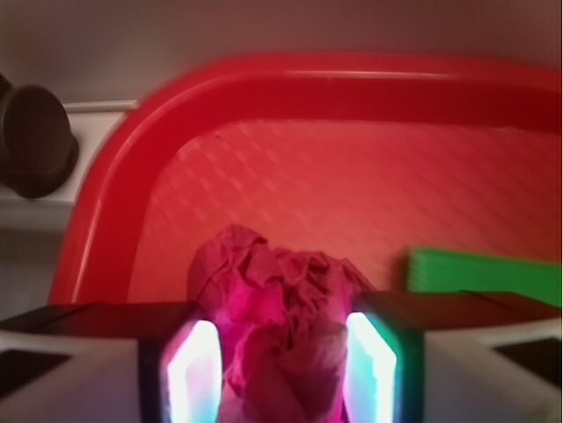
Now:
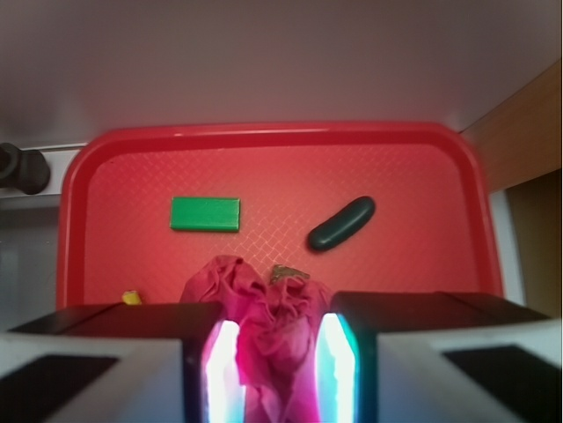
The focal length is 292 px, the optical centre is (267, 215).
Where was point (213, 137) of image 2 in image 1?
[499, 87]
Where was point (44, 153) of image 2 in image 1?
[73, 116]
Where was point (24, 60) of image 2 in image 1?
out of view
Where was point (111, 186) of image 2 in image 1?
[209, 196]
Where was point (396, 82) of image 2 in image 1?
out of view
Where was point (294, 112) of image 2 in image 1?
out of view
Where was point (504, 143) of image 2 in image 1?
out of view
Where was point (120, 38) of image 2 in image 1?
out of view
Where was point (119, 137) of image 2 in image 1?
[248, 69]
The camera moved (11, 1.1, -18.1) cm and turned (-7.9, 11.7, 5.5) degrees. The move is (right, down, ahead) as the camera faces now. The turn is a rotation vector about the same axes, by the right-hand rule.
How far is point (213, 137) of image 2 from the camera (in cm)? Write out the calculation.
Match in image 1: (499, 87)
Lens distortion: too large to triangulate
Estimated depth: about 28.2 cm
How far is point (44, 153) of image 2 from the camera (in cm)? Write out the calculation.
Match in image 1: (73, 116)
Lens distortion: too large to triangulate
Estimated depth: about 28.3 cm
